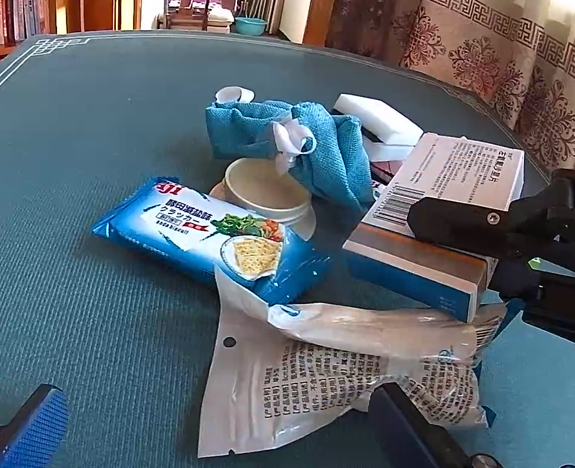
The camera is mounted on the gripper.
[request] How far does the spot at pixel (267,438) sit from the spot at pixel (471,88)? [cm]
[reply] 81.9 cm.
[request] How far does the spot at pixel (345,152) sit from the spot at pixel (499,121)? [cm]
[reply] 53.0 cm.
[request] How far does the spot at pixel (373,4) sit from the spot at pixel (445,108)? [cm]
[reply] 51.5 cm.
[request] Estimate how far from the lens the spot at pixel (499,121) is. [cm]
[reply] 54.4 cm.
